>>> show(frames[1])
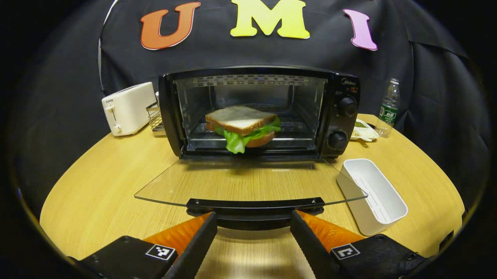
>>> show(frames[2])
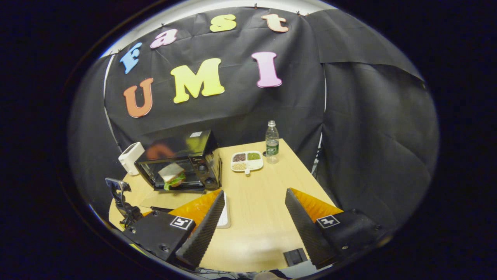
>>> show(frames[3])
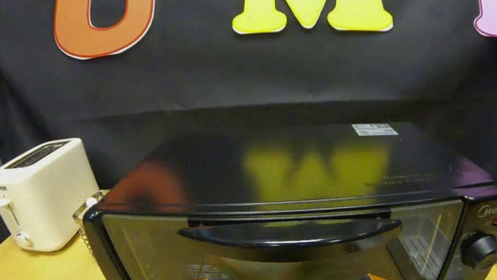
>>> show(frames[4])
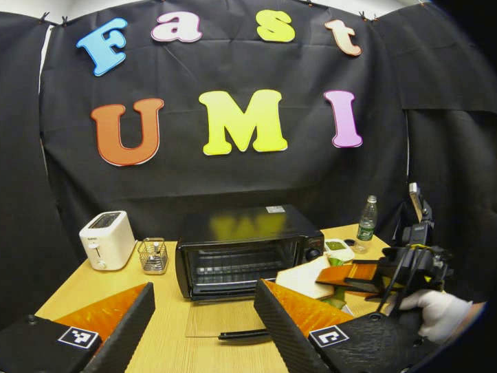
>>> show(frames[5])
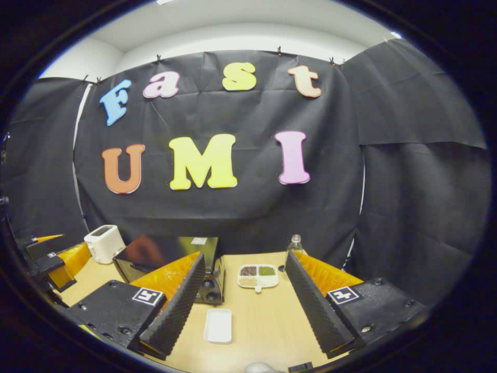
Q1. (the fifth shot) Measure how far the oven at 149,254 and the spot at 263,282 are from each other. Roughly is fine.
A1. 16 inches

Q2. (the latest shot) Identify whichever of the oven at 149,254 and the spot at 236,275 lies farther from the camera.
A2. the spot at 236,275

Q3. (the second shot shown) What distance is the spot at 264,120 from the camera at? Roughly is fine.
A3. 31 inches

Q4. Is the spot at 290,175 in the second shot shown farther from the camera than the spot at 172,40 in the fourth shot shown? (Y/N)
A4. N

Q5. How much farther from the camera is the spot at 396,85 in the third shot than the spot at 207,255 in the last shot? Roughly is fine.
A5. 5 inches

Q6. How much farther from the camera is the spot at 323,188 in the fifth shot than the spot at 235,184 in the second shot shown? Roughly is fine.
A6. 12 inches

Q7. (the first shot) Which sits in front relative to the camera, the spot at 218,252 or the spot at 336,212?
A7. the spot at 218,252

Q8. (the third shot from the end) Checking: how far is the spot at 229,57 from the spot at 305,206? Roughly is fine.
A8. 19 inches

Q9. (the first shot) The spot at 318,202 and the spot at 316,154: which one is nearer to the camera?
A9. the spot at 318,202

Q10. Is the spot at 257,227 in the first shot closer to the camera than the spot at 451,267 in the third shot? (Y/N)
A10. Y

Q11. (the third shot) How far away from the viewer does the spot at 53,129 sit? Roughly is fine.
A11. 25 inches

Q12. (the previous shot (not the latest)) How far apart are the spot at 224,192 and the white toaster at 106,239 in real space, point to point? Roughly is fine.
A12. 18 inches

